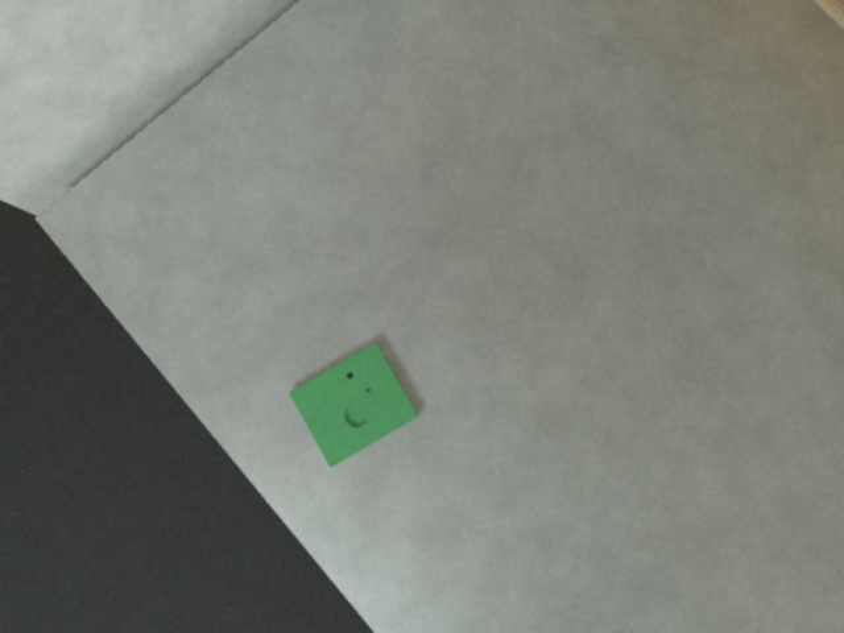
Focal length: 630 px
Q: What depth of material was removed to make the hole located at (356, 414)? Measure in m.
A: 0.004
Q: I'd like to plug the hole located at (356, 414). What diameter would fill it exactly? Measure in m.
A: 0.031
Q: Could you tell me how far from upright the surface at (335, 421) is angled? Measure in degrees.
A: 90
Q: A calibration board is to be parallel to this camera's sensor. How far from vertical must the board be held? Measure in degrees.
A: 83
